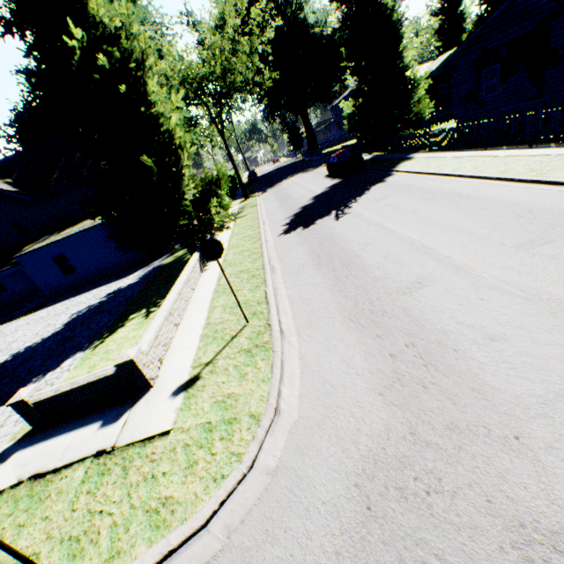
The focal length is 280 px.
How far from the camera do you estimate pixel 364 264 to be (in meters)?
7.95

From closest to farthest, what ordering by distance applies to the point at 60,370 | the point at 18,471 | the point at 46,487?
the point at 46,487
the point at 18,471
the point at 60,370

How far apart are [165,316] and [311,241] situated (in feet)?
20.3

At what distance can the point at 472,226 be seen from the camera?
25.2 feet

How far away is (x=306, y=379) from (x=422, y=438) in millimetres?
1974

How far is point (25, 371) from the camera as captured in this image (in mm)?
9805

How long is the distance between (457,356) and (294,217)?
12938mm

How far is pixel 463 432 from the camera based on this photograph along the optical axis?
3.31 m

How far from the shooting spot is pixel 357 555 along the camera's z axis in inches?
106

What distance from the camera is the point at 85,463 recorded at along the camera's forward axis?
487 cm

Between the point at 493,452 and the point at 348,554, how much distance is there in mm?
1841

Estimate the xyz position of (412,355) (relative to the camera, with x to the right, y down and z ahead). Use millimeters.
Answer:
(2108, 1185, 4543)

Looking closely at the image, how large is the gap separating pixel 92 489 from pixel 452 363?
5792 mm

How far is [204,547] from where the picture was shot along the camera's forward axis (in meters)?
3.20

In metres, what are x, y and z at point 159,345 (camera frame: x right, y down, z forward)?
(-3.04, 1.59, 7.02)

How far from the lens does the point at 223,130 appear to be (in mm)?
28406

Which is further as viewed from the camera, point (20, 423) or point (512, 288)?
point (20, 423)

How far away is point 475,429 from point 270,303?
520 cm

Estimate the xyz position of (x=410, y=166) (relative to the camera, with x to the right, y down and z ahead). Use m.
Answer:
(7.64, -6.90, 16.80)

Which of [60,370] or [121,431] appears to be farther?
[60,370]

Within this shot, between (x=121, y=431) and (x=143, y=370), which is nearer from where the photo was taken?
(x=121, y=431)

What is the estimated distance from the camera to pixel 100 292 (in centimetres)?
1666

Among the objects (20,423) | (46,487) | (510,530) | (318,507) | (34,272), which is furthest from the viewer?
(34,272)
